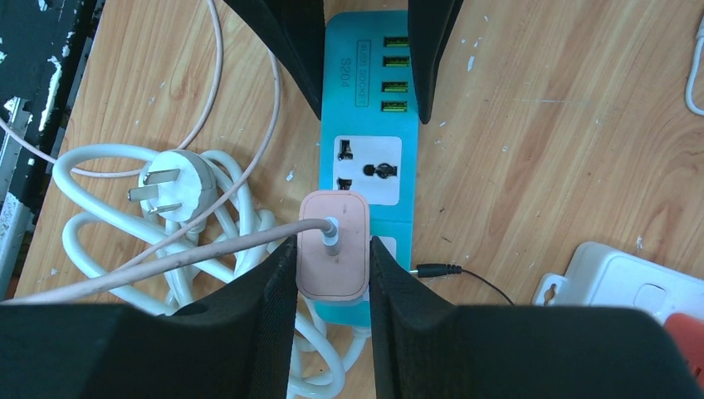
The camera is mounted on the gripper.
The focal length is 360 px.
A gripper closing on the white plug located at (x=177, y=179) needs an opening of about 0.036 m.
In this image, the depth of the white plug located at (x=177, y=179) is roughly 0.171 m.
